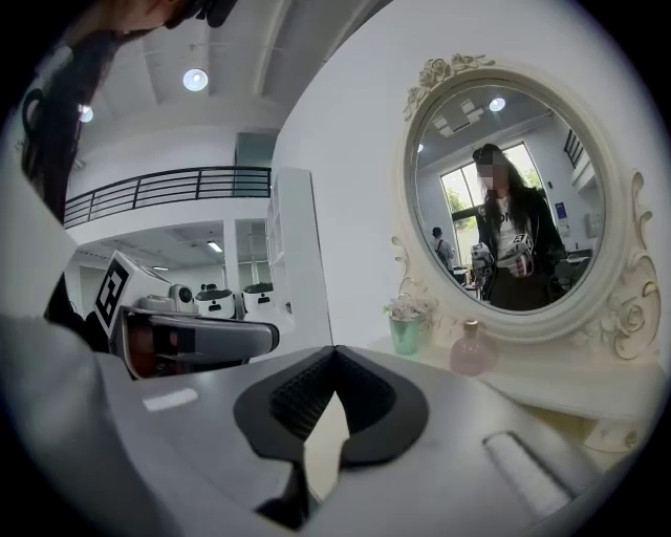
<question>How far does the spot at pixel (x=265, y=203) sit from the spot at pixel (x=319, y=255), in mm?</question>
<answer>2713mm.</answer>
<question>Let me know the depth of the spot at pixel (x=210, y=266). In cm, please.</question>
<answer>413cm.</answer>
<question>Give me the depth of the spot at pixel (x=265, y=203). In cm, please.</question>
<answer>306cm.</answer>
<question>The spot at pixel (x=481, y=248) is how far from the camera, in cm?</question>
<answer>28cm.</answer>
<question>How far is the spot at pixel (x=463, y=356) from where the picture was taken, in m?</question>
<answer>0.25m.</answer>
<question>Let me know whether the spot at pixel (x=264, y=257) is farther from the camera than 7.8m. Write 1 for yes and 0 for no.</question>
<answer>0</answer>
